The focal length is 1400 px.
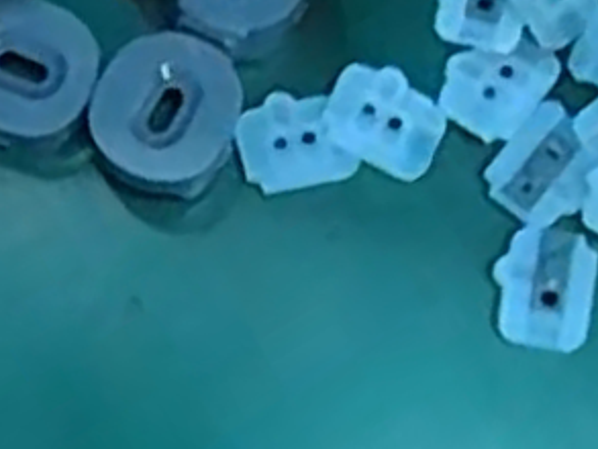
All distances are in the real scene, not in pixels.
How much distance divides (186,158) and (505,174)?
0.194 ft

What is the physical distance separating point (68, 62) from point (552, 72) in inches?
3.54

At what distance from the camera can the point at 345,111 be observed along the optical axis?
0.260m

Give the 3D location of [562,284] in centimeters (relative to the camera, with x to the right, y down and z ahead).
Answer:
(4.8, 1.1, 25.7)

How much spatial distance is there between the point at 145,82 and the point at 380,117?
4.4 centimetres

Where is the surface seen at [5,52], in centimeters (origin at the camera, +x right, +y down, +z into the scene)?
(-5.3, -3.1, 25.1)

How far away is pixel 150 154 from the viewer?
24.4 cm

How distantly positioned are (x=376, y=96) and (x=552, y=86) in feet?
0.111

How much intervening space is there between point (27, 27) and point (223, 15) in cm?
3.5

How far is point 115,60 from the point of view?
0.816 feet

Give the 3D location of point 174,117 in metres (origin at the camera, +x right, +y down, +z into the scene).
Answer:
(-0.022, -0.019, 0.249)

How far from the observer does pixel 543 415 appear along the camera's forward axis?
0.368 metres

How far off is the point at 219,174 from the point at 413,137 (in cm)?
3.7

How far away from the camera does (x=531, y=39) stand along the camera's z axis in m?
0.266

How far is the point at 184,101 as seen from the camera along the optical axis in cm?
25.0

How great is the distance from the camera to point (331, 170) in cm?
26.0

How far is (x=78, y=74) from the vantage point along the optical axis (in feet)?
0.813

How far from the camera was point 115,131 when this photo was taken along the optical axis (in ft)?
0.803
